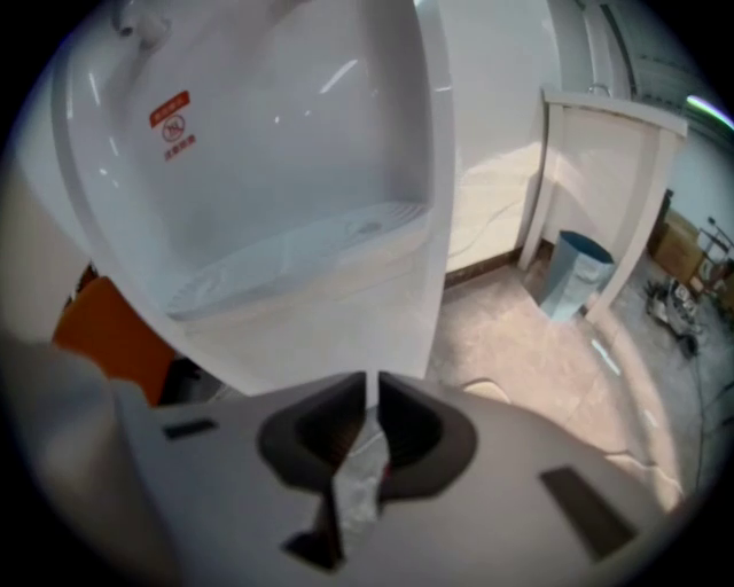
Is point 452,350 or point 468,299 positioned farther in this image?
point 468,299

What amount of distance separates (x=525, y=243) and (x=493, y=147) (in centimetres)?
51.7

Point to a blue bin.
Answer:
(576, 269)

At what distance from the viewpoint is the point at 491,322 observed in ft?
1.767

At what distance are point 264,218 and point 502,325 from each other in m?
0.715

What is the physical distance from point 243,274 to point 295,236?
0.046 m

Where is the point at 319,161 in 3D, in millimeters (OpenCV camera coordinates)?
(-36, -90, 103)

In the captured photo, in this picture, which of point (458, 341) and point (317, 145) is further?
point (458, 341)

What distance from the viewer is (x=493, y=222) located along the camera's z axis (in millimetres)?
549

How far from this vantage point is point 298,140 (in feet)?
0.296

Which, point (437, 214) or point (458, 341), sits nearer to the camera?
point (437, 214)

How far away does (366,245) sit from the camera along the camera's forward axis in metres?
0.108

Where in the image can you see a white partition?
(596,185)

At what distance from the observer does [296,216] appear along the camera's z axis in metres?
0.120

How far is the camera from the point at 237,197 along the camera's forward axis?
96 mm

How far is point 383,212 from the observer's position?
130 millimetres

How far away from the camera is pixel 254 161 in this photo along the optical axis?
0.284ft

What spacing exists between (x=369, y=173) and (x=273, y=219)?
0.083 m

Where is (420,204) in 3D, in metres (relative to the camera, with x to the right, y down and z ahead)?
(0.042, -0.070, 0.133)
